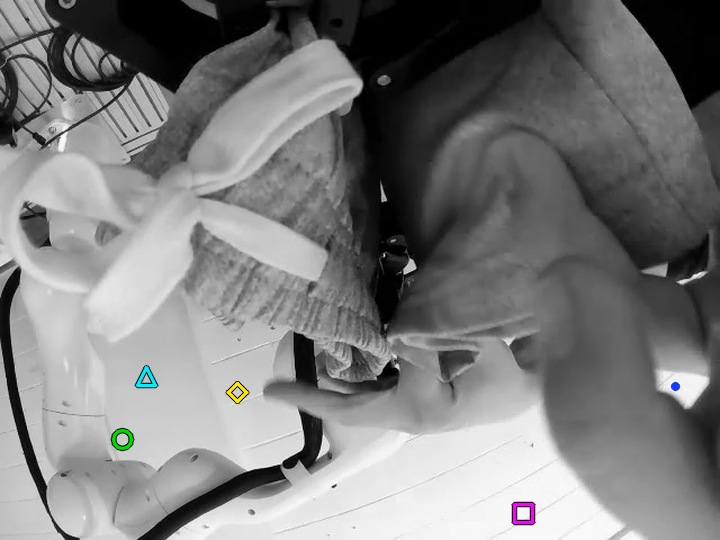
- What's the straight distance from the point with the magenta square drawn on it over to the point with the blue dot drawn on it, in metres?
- 0.99 m
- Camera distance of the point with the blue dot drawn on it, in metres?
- 1.52 m
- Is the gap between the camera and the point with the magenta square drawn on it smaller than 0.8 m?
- Nope
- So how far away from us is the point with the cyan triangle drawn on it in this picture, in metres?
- 1.49 m
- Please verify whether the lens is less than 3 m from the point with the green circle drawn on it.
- Yep
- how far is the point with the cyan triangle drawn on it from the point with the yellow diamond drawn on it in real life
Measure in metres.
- 0.41 m
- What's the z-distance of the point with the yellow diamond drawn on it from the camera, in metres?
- 1.50 m
